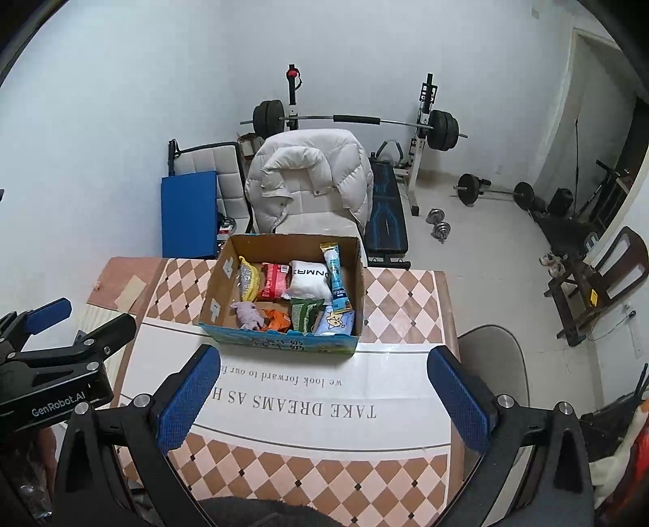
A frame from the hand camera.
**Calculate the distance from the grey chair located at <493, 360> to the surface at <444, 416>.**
The grey chair located at <493, 360> and the surface at <444, 416> are 161 mm apart.

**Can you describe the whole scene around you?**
You are at a table with a brown and cream diamond pattern, and an open box holding colourful packets and small toys sits on it. Black gripper arms with blue pads reach in from both sides. Behind the table are chairs, one with a white puffer jacket over it, and a home gym area with a barbell on a rack, a bench and dumbbells.

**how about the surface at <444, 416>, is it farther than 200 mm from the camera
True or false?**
True

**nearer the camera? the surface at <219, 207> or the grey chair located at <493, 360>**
Of the two, the surface at <219, 207> and the grey chair located at <493, 360>, the one nearest the camera is the grey chair located at <493, 360>.

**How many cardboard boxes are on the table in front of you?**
Just one.

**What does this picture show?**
It shows a box of packaged items and small toys on a table with a diamond-patterned covering, between robot grippers, with weightlifting equipment in the room behind.

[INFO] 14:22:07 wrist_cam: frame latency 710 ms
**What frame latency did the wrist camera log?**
The wrist camera logged a frame latency of 710 ms.

